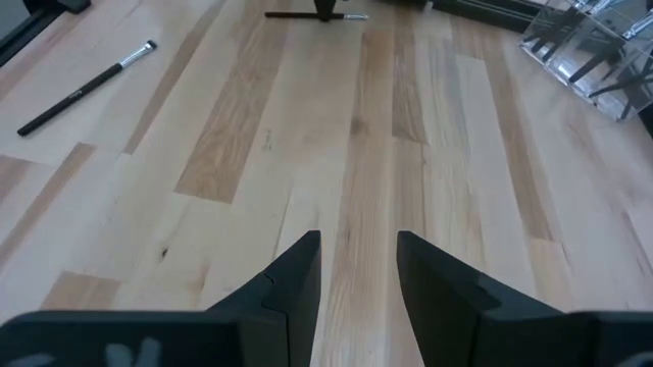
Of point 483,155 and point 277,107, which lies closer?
point 277,107

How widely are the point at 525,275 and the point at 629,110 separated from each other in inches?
12.53

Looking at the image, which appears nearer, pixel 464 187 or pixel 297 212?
pixel 297 212

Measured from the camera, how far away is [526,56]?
19.01 inches

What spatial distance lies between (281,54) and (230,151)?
0.491ft

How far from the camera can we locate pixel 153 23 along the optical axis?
1.180 ft

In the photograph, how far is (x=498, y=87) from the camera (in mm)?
425

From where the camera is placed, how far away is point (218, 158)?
28.3cm

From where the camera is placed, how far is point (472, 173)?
33.2cm

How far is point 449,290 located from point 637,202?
0.426 m

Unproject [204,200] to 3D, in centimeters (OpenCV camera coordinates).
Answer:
(-9.6, 1.2, 26.0)

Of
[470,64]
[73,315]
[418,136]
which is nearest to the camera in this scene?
[73,315]

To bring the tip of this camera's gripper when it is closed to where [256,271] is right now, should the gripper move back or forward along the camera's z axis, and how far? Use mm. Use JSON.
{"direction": "forward", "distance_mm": 128}

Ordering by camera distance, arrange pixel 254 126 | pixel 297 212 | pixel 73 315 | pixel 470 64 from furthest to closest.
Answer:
1. pixel 470 64
2. pixel 254 126
3. pixel 297 212
4. pixel 73 315

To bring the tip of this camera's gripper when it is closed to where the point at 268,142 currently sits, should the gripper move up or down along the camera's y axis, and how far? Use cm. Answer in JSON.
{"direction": "up", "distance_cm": 5.8}

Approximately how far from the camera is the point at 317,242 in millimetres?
96

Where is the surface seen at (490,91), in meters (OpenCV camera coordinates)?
(0.206, -0.119, 0.417)

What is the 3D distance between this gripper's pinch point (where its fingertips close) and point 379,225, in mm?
173

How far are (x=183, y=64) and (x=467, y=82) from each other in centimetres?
33.4

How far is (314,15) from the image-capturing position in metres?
0.430

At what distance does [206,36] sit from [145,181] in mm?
196

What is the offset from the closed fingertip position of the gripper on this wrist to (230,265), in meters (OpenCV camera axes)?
(-0.080, 0.039, 0.127)

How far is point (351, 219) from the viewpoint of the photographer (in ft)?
0.906

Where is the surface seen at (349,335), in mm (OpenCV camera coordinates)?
(15, 103, 226)

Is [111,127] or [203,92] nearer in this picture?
[111,127]

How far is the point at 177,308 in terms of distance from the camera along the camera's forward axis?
0.215 m

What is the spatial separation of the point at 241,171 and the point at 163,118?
0.290 ft
